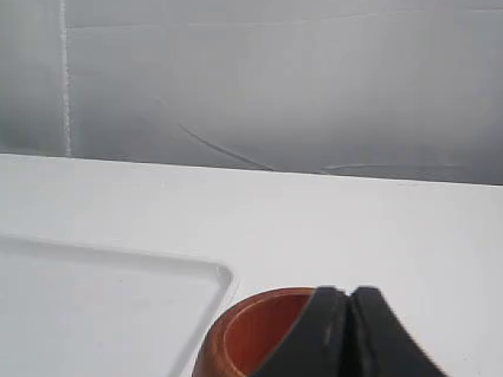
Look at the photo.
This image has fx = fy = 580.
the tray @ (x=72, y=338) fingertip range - 36.3 centimeters
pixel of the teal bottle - Teal bottle not visible
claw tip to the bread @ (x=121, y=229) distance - Not in this picture
